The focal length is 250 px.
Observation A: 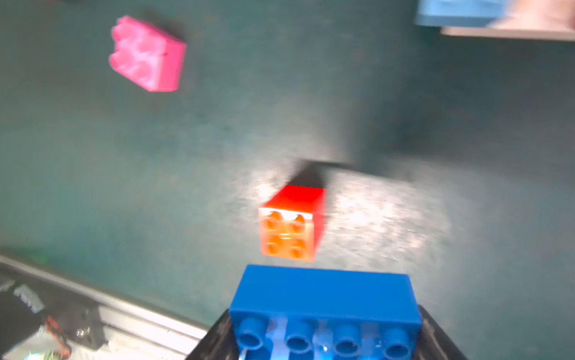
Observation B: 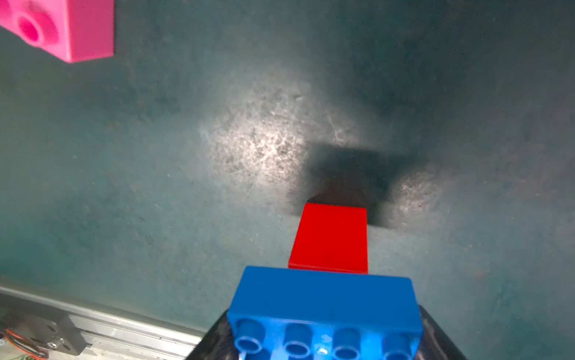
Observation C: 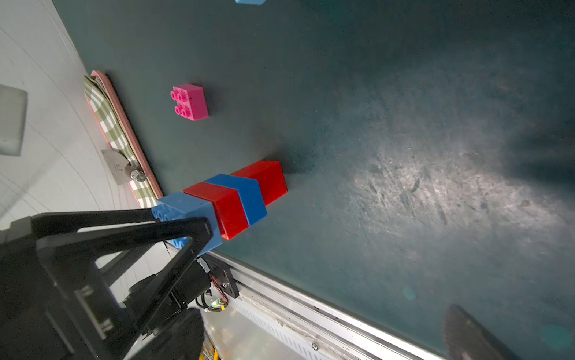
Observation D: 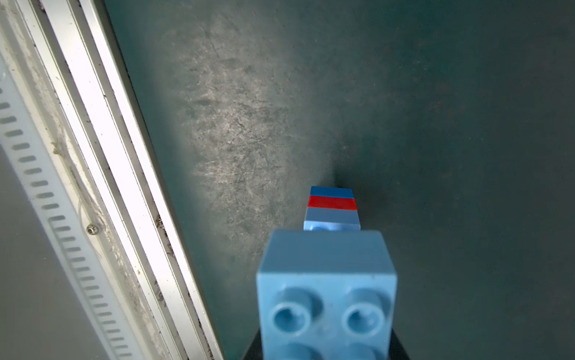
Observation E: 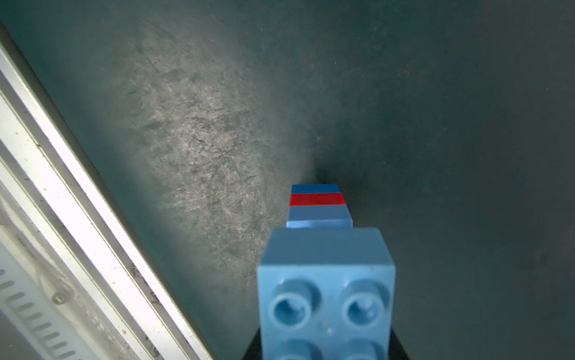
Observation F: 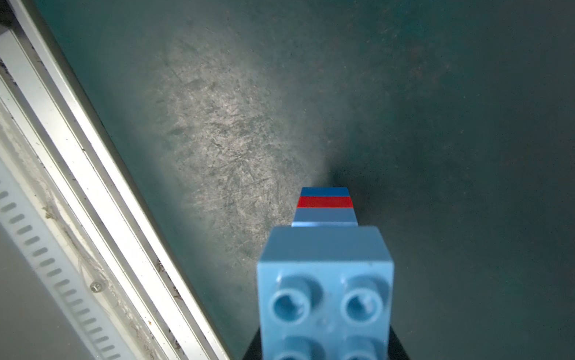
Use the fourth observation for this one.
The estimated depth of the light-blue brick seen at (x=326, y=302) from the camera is six centimetres.
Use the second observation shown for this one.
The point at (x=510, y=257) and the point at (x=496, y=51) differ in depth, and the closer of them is the point at (x=496, y=51).
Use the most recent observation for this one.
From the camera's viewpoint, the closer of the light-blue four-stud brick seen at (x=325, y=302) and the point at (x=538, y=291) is the light-blue four-stud brick seen at (x=325, y=302).
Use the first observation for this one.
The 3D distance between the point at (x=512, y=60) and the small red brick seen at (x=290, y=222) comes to fifteen centimetres.
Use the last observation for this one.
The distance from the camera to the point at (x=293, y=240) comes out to seven centimetres.
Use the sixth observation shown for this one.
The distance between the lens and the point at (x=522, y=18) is sixteen centimetres.
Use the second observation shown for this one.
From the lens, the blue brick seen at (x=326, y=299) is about eight centimetres away.
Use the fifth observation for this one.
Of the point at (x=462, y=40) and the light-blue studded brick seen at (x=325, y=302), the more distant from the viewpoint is the point at (x=462, y=40).
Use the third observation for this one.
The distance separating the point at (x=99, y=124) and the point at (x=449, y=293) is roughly seventy-nine centimetres.
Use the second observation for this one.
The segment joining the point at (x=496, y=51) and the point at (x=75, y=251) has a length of twenty-eight centimetres.
